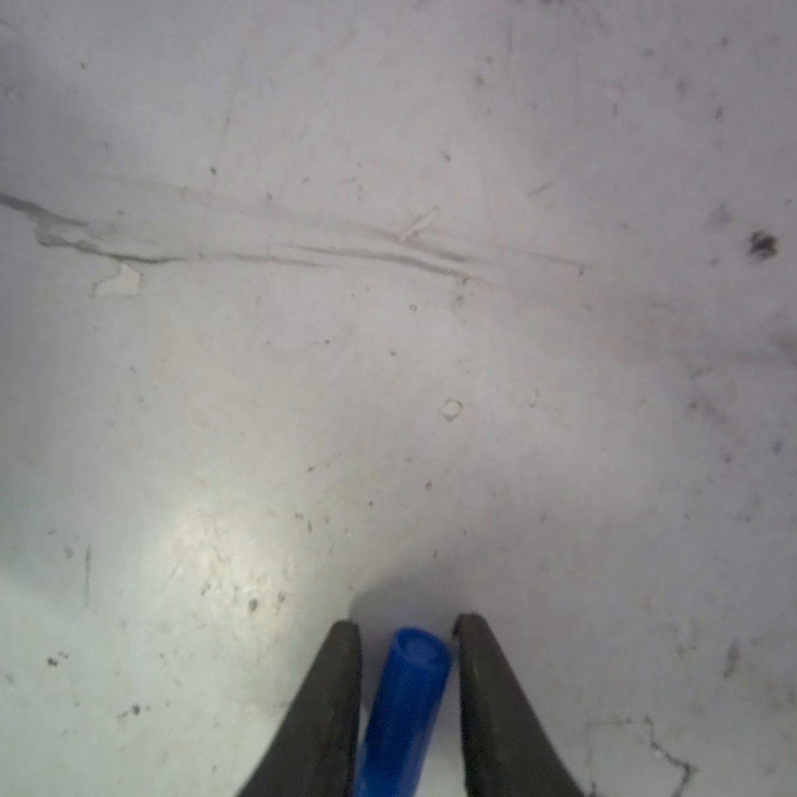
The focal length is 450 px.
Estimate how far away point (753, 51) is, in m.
0.093
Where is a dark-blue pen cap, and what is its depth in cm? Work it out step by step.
Pixel: (400, 705)
Edge pixels: (371, 708), (433, 726)
Size in the image = √((433 − 371)² + (726 − 708)²) = 65 px
True size ≈ 1.3 cm
Distance = focal length × true size / size in the image = 450 × 1.3 / 65 = 9.0 cm
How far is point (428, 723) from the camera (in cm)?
9.1
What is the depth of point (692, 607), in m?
0.096
